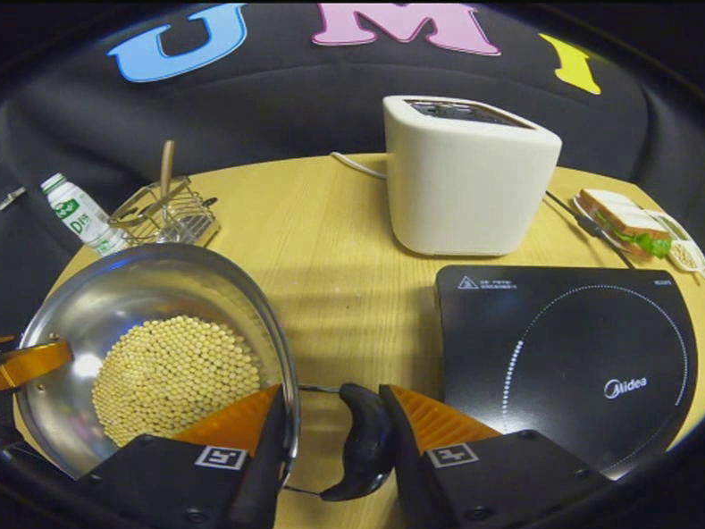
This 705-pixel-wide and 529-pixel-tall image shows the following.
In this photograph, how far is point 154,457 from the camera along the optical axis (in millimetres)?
40

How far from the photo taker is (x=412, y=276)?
9.41 inches

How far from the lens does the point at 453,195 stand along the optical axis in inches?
7.43

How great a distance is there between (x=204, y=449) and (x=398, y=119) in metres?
0.227

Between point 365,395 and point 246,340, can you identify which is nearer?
point 365,395

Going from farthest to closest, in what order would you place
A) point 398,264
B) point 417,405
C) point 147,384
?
1. point 398,264
2. point 147,384
3. point 417,405

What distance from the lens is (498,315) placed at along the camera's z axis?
0.516 ft

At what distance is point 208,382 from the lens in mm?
156

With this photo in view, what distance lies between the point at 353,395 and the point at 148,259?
0.190m

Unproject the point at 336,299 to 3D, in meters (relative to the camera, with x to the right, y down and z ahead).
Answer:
(-0.014, 0.034, 0.229)

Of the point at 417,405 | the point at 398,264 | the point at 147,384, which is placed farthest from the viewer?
the point at 398,264

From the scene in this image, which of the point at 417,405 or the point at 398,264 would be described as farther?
the point at 398,264

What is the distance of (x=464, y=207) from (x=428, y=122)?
0.083m

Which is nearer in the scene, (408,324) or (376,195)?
(408,324)

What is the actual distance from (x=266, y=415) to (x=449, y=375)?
0.338 feet

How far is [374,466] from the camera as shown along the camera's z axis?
76 millimetres

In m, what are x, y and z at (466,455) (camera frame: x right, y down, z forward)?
(0.037, 0.063, 0.055)

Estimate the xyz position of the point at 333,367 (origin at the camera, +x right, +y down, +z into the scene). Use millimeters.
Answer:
(-13, 86, 187)

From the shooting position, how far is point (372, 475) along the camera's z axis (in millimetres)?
74

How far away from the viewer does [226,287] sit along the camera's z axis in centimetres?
17.1

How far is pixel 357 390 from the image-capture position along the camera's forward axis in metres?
0.116

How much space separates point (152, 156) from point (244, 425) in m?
0.766

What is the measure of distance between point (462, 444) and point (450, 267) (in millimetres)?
151
